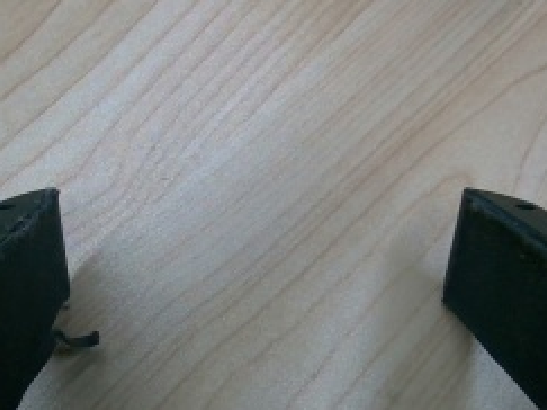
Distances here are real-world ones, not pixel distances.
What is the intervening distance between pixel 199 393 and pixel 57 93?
0.264 feet

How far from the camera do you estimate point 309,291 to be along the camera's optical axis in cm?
10.2

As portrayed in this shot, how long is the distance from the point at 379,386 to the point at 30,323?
6.5 cm

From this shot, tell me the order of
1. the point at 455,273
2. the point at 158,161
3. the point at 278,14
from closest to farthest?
the point at 455,273 < the point at 158,161 < the point at 278,14

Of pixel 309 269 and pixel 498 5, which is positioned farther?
pixel 498 5

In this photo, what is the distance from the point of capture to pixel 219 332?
96mm

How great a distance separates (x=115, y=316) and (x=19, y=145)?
49 millimetres

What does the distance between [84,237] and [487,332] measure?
80 millimetres

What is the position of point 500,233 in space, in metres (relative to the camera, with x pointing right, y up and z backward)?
(0.034, -0.004, -0.077)

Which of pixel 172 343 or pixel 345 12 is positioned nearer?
pixel 172 343

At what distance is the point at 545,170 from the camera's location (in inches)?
4.80

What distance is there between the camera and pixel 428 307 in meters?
0.10

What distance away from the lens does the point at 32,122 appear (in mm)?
114

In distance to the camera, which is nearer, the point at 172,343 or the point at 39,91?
the point at 172,343

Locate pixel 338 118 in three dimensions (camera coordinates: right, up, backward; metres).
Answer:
(0.016, 0.021, -0.123)

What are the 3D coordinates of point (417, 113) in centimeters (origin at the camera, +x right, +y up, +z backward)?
(3.5, 2.2, -12.6)

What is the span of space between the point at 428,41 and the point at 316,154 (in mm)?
49

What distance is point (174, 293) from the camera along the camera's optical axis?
0.324 ft

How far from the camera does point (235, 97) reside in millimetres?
123

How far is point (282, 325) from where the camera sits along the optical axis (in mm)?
98

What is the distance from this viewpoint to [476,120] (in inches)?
5.00

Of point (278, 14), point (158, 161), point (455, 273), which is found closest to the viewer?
point (455, 273)
